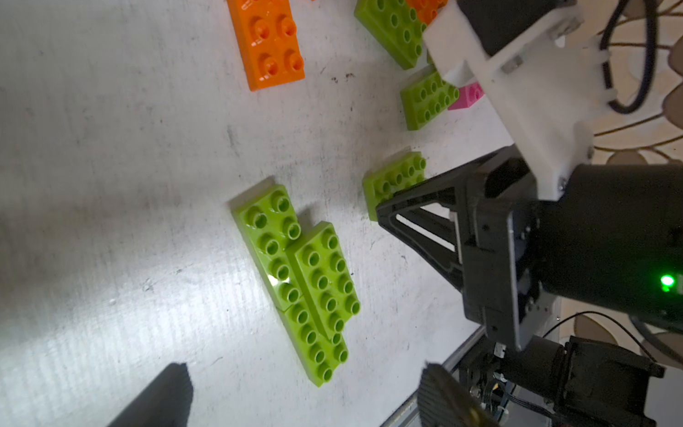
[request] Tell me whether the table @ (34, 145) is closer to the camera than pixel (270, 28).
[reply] yes
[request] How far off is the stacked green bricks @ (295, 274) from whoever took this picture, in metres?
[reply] about 0.178m
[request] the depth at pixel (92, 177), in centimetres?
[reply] about 11.3cm
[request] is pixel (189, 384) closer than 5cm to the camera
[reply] no
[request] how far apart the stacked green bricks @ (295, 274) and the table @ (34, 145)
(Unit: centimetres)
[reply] about 12.9cm
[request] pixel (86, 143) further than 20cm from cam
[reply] no
